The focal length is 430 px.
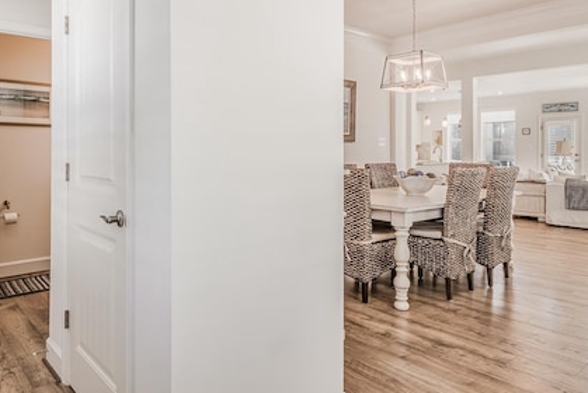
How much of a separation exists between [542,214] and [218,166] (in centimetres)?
784

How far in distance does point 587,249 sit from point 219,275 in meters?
5.58

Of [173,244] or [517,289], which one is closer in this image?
[173,244]

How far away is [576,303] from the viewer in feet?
11.6

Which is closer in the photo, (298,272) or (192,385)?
(192,385)

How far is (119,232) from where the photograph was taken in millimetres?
1579

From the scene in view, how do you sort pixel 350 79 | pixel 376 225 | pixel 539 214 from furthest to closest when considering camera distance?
pixel 539 214
pixel 350 79
pixel 376 225

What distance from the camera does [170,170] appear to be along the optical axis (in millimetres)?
1254

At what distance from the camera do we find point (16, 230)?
12.4 feet

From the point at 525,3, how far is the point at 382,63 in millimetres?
1898

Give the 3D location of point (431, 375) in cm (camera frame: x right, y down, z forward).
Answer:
(69, 92, 236)

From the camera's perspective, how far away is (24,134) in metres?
3.81

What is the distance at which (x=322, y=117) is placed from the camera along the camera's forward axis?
1741 mm

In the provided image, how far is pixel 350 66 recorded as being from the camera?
5.87 m

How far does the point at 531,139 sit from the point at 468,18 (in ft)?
23.3

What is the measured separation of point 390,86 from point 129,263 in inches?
152

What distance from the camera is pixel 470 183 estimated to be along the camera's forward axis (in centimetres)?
344

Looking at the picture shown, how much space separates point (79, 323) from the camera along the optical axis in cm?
196

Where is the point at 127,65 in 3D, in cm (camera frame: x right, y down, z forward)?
(-61, -48, 147)

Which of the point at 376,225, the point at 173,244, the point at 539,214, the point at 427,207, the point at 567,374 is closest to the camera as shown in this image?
the point at 173,244

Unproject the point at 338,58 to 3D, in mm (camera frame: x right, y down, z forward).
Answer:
(181, -584, 1800)

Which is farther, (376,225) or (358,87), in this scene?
(358,87)

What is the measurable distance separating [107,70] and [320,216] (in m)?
1.07
